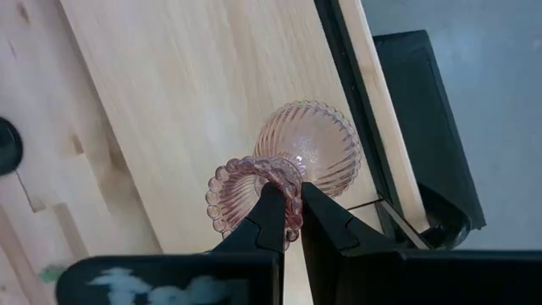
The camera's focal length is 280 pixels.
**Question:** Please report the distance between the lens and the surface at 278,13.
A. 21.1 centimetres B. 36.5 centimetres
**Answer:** A

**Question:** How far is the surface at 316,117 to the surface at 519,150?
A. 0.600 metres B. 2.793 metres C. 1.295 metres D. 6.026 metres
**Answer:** C

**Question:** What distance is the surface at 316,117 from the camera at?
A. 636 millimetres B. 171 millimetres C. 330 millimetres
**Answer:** B

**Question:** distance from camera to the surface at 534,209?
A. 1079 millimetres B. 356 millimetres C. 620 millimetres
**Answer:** A

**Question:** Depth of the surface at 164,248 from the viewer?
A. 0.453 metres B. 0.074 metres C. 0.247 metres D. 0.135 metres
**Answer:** C

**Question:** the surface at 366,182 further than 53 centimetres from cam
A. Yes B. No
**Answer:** B

